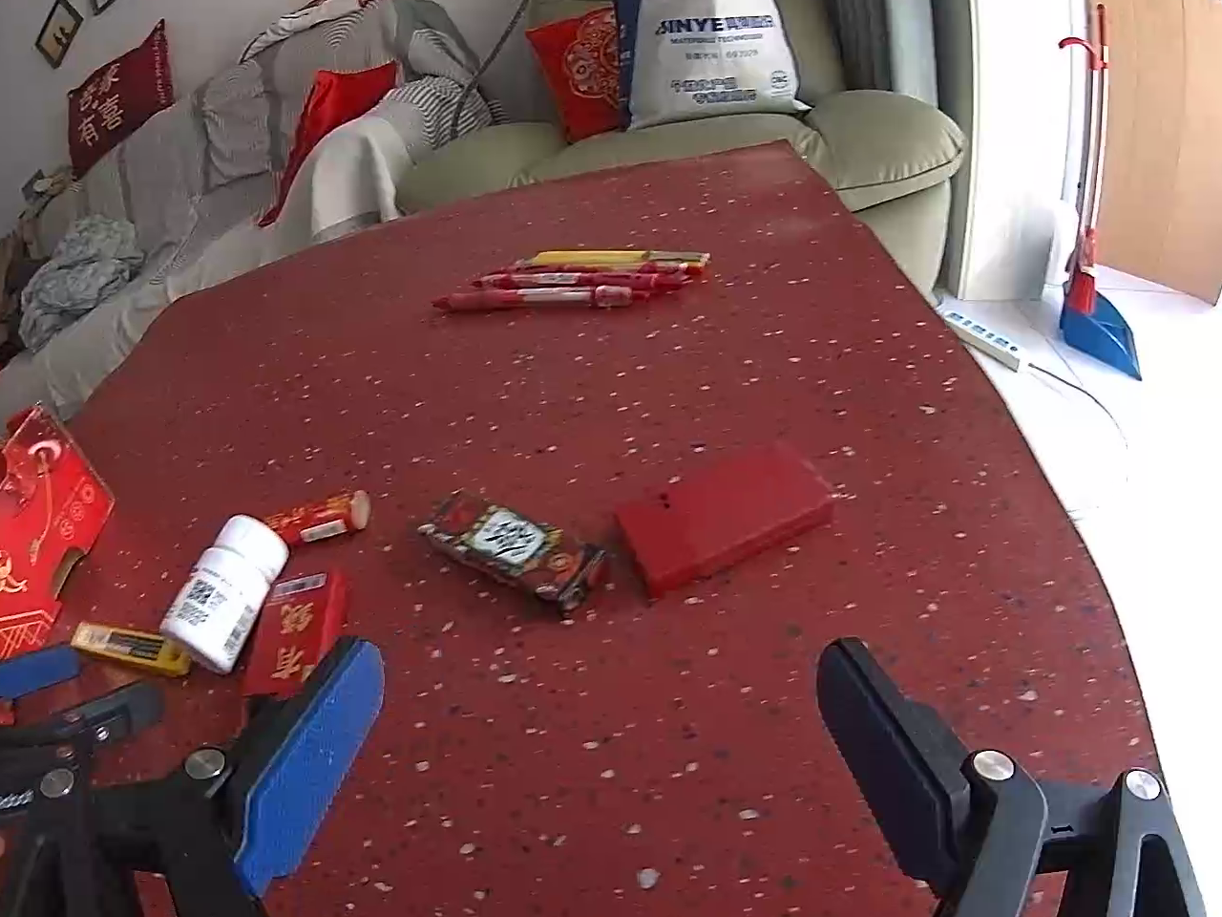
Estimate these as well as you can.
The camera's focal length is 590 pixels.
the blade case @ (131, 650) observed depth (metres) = 0.193
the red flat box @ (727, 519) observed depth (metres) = 0.183
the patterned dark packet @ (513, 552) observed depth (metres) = 0.191
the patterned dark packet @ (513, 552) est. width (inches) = 1.0
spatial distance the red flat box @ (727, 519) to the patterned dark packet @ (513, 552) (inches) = 2.8
